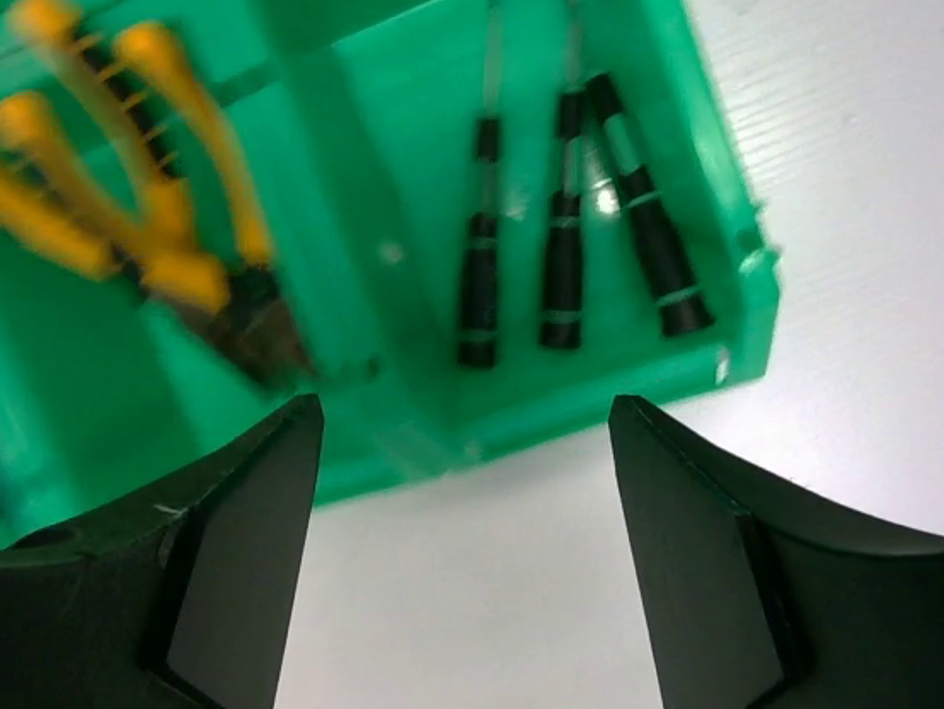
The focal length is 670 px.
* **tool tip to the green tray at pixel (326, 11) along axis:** 15 cm.
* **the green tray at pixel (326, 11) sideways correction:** 5 cm to the left.
